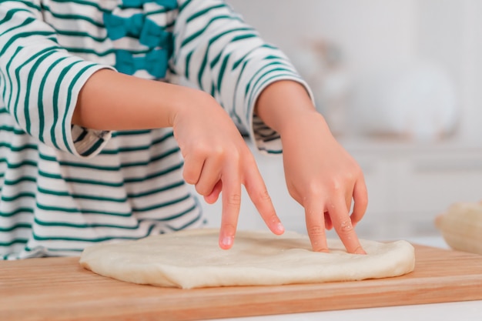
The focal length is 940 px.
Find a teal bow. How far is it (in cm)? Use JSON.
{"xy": [138, 30], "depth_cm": 83.4}
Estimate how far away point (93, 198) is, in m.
0.83
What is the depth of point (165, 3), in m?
0.85
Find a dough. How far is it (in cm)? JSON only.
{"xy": [242, 261], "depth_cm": 62.9}
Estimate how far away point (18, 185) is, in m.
0.81
